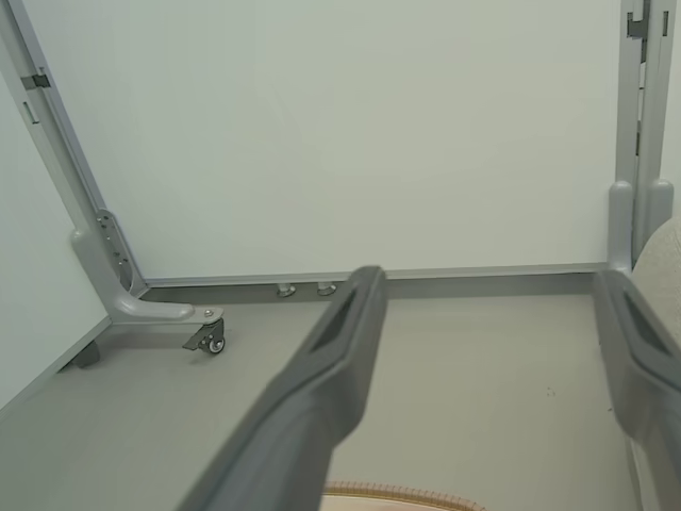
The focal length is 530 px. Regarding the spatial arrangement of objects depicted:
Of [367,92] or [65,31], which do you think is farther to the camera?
[65,31]

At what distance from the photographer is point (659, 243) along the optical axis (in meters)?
0.477

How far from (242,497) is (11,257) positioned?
0.951 metres

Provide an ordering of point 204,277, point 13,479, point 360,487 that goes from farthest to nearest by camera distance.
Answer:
point 204,277
point 13,479
point 360,487

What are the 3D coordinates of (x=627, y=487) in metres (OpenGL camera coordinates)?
(0.340, -0.283, -0.574)

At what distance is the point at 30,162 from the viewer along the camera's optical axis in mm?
923

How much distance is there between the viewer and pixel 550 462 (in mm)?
636

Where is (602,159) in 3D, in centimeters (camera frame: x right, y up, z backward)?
(42.1, 15.6, -77.8)

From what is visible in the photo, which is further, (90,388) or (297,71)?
(90,388)

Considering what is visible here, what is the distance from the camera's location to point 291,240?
103.4cm

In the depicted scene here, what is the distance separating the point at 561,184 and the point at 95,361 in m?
0.917

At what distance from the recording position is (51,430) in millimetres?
967

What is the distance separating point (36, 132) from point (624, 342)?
1016 mm

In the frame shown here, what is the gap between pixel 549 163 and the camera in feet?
2.660

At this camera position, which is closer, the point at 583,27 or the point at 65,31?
the point at 583,27

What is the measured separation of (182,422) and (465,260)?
1.741 ft

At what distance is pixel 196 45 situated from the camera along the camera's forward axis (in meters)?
0.903

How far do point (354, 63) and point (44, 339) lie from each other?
2.142ft

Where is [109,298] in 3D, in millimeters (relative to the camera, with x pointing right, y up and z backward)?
(-397, -76, -1042)

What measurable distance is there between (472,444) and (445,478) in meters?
0.064

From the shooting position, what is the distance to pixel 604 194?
0.804 m

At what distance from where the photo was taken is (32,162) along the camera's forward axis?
0.926m

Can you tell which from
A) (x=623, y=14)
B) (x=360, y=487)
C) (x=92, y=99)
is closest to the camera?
(x=360, y=487)
